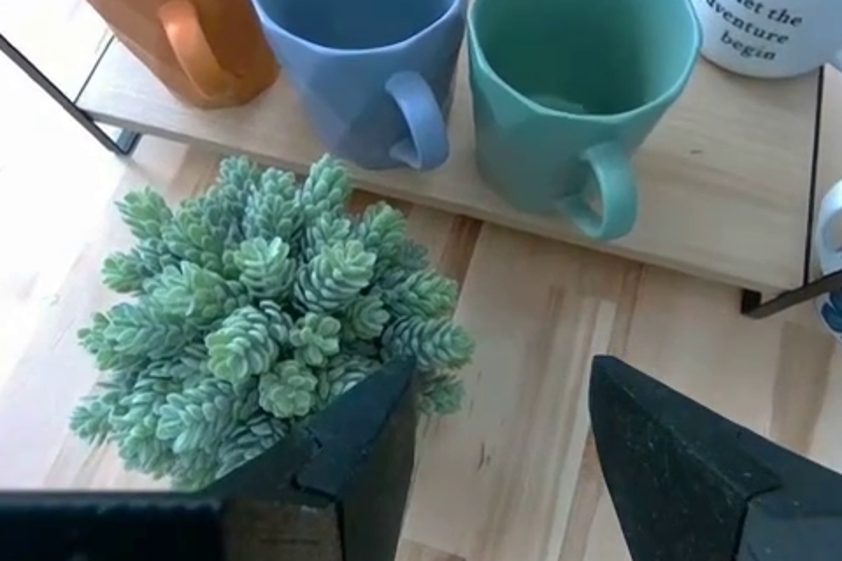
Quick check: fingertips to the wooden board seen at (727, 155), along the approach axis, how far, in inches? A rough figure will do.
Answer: approximately 9 inches
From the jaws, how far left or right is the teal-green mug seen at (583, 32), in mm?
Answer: 47 millimeters to the right
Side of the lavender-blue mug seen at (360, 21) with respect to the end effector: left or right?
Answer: left
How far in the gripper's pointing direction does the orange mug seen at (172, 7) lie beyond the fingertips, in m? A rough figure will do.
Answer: approximately 0.16 meters
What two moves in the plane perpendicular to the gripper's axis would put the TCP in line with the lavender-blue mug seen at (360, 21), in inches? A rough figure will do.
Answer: 2 inches to the left, 3 inches up
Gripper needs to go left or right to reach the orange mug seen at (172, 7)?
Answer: left
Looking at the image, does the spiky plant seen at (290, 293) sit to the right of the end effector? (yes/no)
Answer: no
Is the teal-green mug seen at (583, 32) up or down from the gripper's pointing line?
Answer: up
